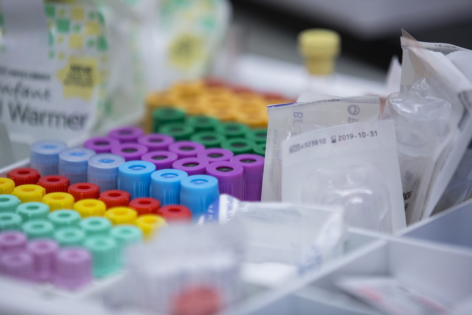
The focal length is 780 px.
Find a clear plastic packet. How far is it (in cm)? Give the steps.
Position in the image: (284, 231)
Edge pixels: (205, 214), (342, 244)
Apparent size = sqrt((342 - 205)^2 + (244 - 214)^2) = 140 px
True size ≈ 6.0 cm
Distance = focal length * true size / apparent size = 780 * 6.0 / 140 = 33.4 cm
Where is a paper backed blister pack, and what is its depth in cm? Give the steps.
Position in the image: (347, 173)
Edge pixels: (281, 147), (402, 195)
Apparent size = sqrt((402 - 281)^2 + (195 - 147)^2) = 130 px
True size ≈ 5.9 cm
Distance = focal length * true size / apparent size = 780 * 5.9 / 130 = 35.4 cm
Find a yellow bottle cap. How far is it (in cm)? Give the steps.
Position in the image: (319, 49)
Edge pixels: (315, 28), (324, 73)
Apparent size = sqrt((324 - 315)^2 + (73 - 28)^2) = 46 px
True size ≈ 3.3 cm
Distance = focal length * true size / apparent size = 780 * 3.3 / 46 = 56.0 cm
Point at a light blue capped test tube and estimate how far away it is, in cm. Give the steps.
Position in the image: (199, 193)
Edge pixels: (192, 219), (207, 175)
Apparent size = sqrt((207 - 192)^2 + (219 - 175)^2) = 46 px
True size ≈ 2.1 cm
Distance = focal length * true size / apparent size = 780 * 2.1 / 46 = 35.6 cm
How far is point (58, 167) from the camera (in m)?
0.391
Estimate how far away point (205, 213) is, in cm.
35.5
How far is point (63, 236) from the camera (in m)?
0.322
